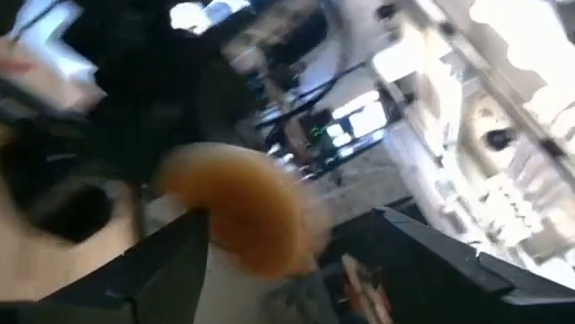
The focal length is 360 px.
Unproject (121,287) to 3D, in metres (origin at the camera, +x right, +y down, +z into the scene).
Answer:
(-0.028, 0.021, 0.060)

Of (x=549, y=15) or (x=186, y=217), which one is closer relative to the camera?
(x=186, y=217)

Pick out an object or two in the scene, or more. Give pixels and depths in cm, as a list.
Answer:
- orange-brown donut (241, 217): 11.2 cm

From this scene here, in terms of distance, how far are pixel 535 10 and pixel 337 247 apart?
2744 mm

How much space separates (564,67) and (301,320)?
2.94 metres

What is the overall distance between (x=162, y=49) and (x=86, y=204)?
0.303 ft

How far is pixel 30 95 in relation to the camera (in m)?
0.48

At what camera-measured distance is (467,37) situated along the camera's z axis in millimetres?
3664

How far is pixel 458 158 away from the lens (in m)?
4.15

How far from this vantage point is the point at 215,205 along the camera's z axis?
11.2 cm

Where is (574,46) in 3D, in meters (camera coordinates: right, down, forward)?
(2.132, -0.861, 2.841)

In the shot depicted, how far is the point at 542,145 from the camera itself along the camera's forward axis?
3294 millimetres

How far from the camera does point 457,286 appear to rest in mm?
74

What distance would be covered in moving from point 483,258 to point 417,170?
4.47 meters

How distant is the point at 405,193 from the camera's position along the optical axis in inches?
169.58

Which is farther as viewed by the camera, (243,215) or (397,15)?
(397,15)

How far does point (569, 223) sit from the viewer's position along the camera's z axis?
344.2 centimetres

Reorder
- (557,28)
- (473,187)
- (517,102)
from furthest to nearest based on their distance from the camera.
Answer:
1. (473,187)
2. (517,102)
3. (557,28)
